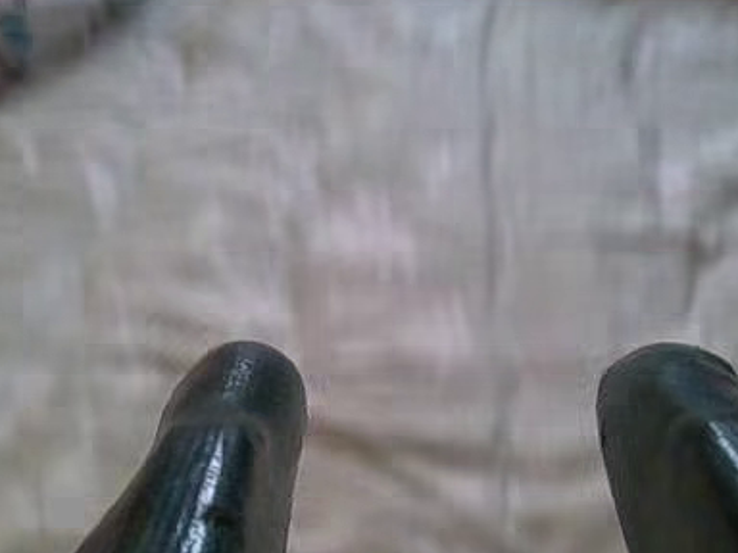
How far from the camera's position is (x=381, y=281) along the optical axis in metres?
0.52

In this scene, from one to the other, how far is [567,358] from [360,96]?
32.6 centimetres

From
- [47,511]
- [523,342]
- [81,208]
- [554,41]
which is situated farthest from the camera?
[554,41]

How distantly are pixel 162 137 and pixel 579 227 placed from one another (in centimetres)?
33.4

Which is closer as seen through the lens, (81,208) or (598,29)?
(81,208)

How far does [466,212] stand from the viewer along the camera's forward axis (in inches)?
22.76

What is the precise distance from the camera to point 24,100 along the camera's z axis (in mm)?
667

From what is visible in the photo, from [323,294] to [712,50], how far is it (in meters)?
0.50

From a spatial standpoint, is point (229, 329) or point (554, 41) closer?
point (229, 329)

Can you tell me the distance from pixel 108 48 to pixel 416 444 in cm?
50.7

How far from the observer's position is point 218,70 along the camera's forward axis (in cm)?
71.9

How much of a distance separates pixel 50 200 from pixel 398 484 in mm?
338

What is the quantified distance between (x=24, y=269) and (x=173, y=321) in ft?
0.37

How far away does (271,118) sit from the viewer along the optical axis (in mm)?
664

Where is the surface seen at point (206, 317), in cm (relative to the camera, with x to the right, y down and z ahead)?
(-10.2, 2.6, 49.1)

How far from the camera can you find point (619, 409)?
0.10 meters

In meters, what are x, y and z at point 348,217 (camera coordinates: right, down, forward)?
(-0.015, -0.042, 0.570)

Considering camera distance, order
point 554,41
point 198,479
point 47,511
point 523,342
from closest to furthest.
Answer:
point 198,479, point 47,511, point 523,342, point 554,41

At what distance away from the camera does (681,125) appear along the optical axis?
2.196 feet

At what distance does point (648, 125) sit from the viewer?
66.7cm

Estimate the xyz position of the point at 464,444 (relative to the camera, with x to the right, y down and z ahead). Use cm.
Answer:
(5.2, 9.3, 42.4)

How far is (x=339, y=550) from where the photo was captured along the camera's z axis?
0.37m

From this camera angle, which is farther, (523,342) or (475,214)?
(475,214)
